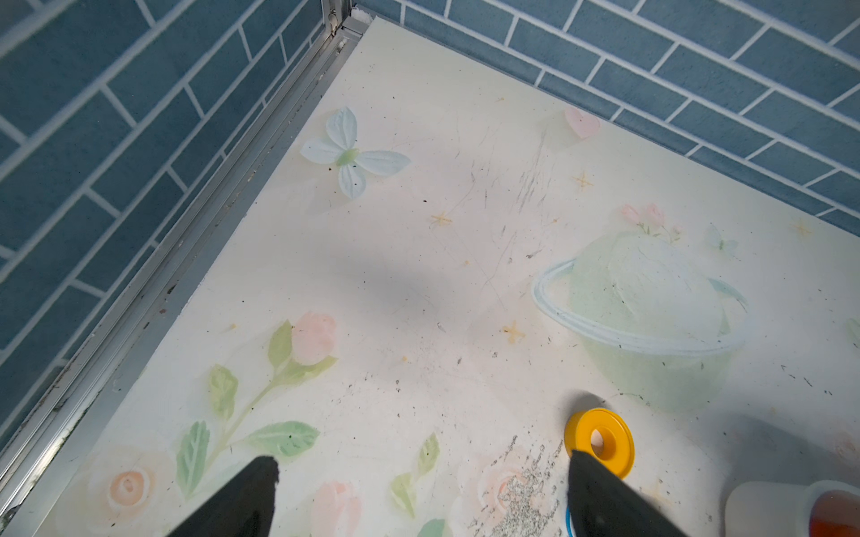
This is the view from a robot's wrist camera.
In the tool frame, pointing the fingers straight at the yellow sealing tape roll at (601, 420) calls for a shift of 6.5 in to the right and 5.4 in down.
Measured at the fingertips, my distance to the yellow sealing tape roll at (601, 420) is 9.9 in.
